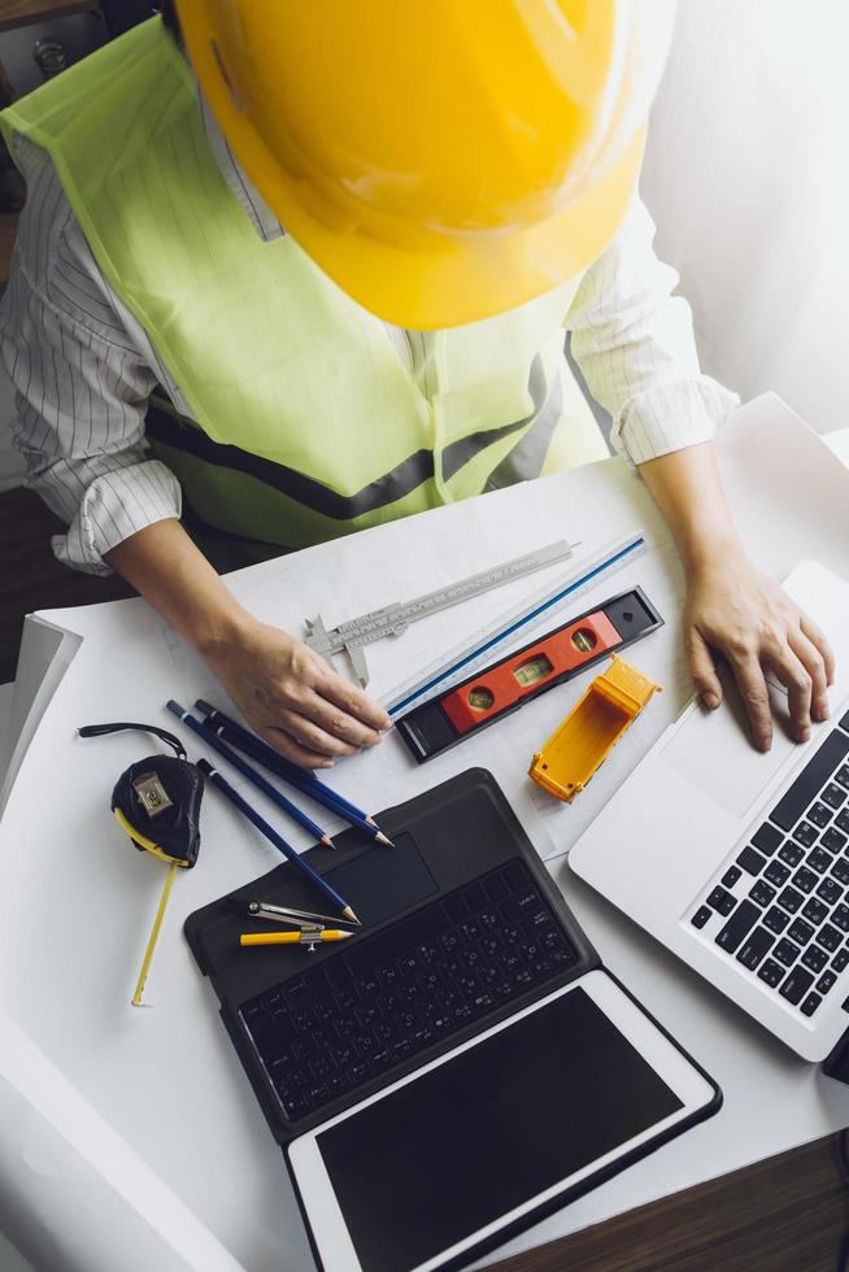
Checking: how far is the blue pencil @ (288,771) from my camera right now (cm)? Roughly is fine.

88 cm.

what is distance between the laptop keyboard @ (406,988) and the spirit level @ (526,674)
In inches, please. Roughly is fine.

10 in.

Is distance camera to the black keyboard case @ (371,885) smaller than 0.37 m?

Nope.

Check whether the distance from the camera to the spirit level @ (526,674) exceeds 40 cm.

Yep.

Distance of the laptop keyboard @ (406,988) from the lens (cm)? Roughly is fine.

82 cm.

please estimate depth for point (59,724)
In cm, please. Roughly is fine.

89 cm.

